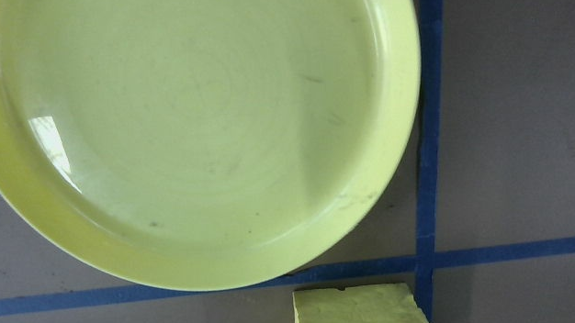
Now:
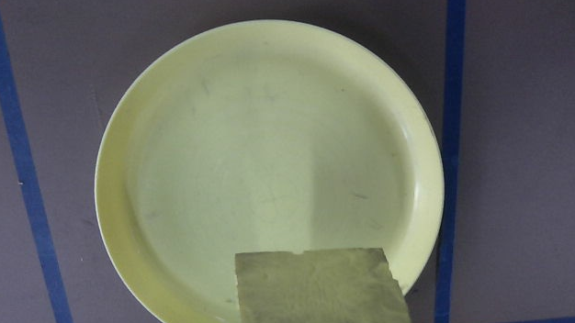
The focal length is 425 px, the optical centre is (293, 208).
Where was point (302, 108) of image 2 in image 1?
out of view
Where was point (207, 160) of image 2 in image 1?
[102, 30]
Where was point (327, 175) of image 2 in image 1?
[267, 50]
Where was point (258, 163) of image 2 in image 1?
[172, 34]
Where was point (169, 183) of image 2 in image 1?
[55, 65]
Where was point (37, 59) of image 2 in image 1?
out of view
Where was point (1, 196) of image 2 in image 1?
out of view
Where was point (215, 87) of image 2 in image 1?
out of view
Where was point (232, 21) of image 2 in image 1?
out of view
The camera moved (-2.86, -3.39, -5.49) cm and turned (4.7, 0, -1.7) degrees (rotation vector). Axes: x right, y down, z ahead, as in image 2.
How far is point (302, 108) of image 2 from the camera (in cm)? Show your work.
Same point in image 1: out of view, so can't triangulate
Estimated depth ≈ 22.7 cm
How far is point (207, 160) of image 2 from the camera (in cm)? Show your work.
Same point in image 1: (102, 30)
Lens distortion: small
With the camera's turn undone = (102, 30) rotated by (-4.7, 0, 1.7) degrees = (113, 64)
Disparity in y = 64 - 160 = -96 px
Pixels from centre = 64 - 208 = -144 px
Depth = (focal length × move down - pixels from centre × move ahead) / disparity = (425 × (-3.39) - (-144) × (-5.49)) / (-96) = (-1440.75 - 790.56) / (-96) = -2231.31 / (-96) = 23.2 cm
